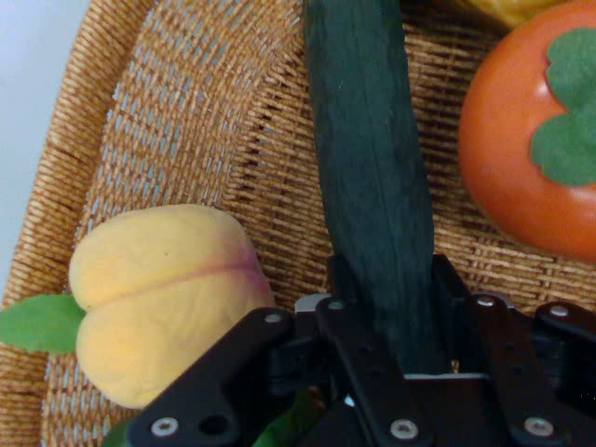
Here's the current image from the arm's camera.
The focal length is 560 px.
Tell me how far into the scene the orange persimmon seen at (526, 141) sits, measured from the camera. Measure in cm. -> 16.8 centimetres
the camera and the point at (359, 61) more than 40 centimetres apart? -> No
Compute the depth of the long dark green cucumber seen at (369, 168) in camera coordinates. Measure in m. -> 0.181 metres
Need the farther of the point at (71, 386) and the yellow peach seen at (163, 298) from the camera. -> The point at (71, 386)
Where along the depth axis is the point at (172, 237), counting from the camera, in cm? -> 20.0 centimetres
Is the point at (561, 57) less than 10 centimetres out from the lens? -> No
